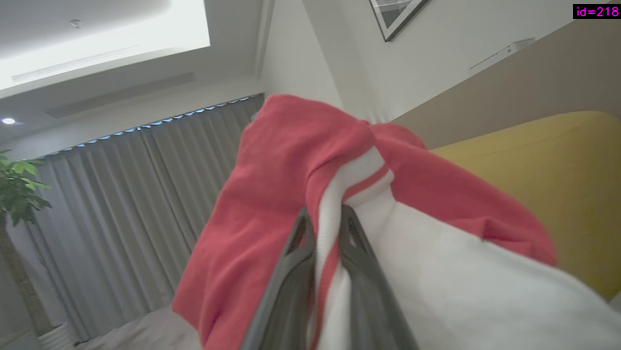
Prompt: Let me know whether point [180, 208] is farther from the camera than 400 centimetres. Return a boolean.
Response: False

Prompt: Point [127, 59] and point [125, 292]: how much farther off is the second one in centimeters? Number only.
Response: 39

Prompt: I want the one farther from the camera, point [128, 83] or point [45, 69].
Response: point [128, 83]

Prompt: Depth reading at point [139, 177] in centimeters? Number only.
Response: 316

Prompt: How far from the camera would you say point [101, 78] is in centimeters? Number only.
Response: 268

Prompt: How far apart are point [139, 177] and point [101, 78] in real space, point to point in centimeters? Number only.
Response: 108

